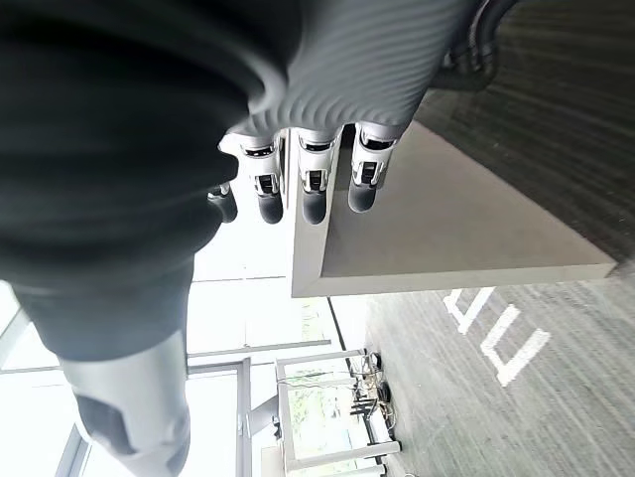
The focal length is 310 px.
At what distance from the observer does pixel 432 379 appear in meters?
1.431

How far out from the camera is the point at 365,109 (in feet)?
0.306

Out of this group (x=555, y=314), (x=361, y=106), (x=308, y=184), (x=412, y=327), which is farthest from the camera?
(x=412, y=327)

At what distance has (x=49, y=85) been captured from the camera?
0.045m

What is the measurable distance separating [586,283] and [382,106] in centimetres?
96.9

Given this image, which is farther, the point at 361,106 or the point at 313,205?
the point at 313,205

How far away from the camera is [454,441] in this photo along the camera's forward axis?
1278mm

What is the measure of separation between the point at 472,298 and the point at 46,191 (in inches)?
51.86

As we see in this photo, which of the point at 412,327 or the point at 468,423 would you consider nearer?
the point at 468,423

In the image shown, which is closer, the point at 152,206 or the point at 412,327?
the point at 152,206

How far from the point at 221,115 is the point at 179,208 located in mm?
21

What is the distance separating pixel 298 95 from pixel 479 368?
1318 millimetres

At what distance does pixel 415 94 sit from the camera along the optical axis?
0.296ft

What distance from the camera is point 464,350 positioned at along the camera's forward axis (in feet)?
3.984

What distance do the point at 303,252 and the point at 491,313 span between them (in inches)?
35.73

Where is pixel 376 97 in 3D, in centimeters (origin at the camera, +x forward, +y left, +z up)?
(8.9, -2.1, 4.4)

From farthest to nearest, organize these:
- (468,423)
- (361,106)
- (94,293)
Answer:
1. (468,423)
2. (361,106)
3. (94,293)

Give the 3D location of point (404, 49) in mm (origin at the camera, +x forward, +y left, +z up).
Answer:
(77, -25, 50)

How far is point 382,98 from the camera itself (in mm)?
89

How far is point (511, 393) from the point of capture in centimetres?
99.4

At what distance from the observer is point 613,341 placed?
2.333ft

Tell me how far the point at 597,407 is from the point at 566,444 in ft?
0.507

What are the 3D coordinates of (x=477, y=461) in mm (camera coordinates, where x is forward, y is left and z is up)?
(1149, -646, -763)
